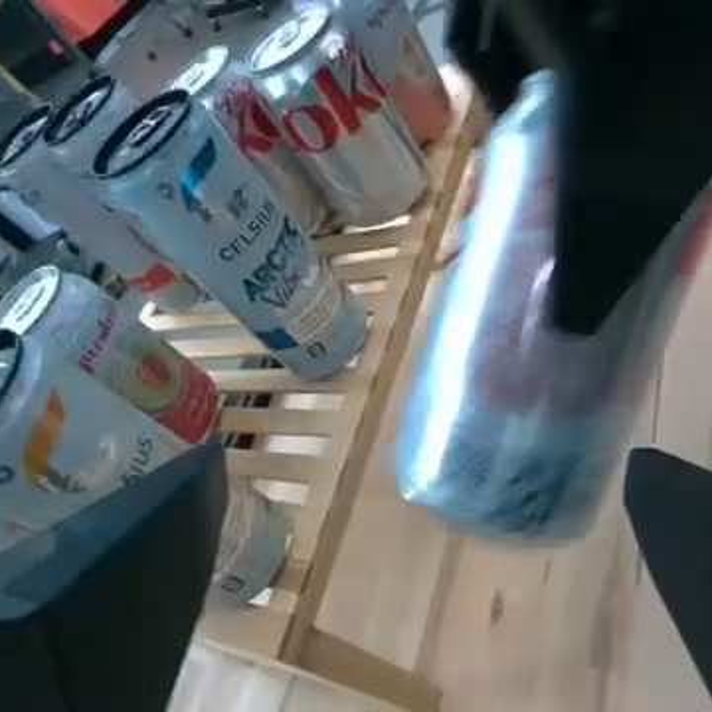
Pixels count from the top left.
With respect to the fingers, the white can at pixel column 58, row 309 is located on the left.
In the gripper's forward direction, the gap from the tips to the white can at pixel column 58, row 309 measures 0.20 meters.
